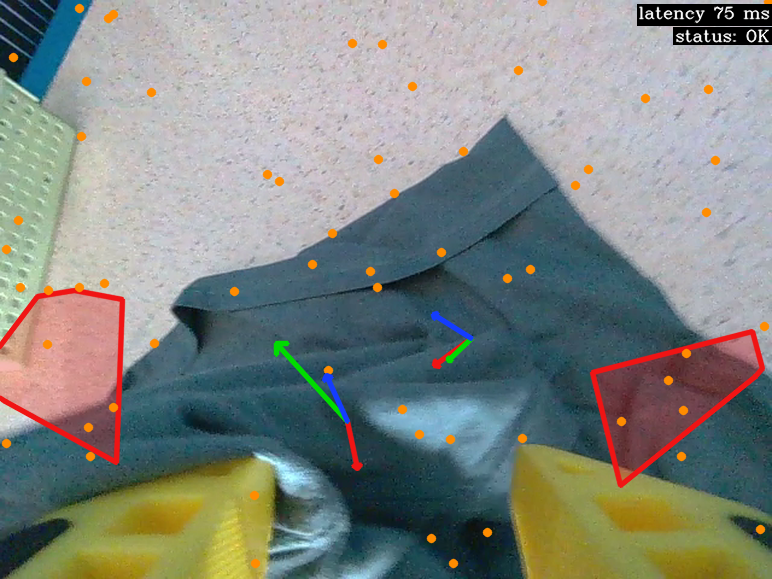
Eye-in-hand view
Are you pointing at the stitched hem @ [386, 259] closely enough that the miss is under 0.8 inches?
nope
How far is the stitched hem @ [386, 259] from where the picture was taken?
12.3 inches
